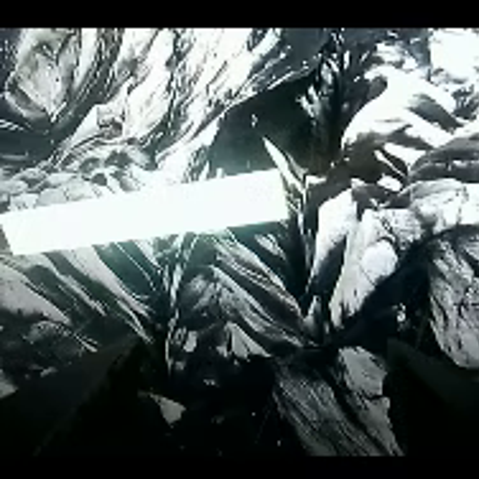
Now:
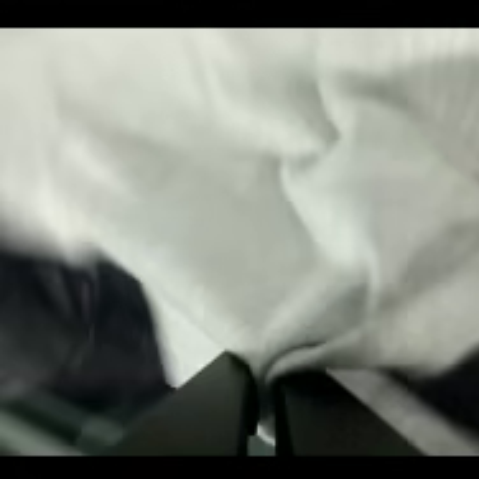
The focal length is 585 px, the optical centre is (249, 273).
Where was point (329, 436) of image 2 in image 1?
on the gripper
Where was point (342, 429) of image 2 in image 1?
on the gripper
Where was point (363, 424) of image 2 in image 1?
on the gripper
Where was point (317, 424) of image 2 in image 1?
on the gripper
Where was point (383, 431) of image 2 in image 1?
on the gripper
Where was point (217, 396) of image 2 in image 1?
on the gripper
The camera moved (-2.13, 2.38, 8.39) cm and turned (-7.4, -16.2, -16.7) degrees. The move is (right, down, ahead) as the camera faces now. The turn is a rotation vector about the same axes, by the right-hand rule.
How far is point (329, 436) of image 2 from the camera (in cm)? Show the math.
Same point in image 1: it moves with the camera, so can't triangulate
Depth by eye ≈ 10.4 cm
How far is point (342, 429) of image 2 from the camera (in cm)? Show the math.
Same point in image 1: it moves with the camera, so can't triangulate
Depth by eye ≈ 10.7 cm
